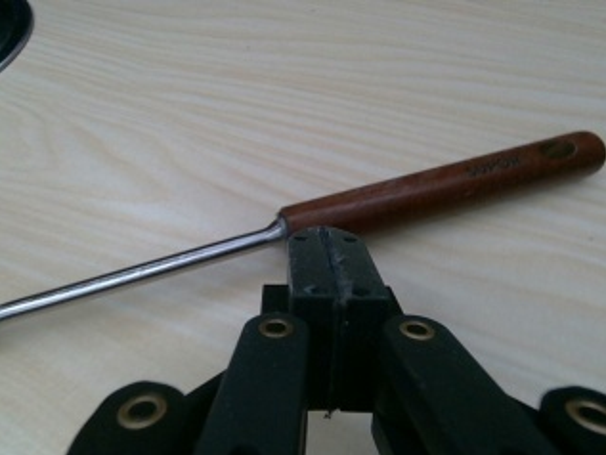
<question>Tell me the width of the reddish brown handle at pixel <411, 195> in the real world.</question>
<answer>1.4cm</answer>
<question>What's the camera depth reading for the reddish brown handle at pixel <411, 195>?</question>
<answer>14.4cm</answer>
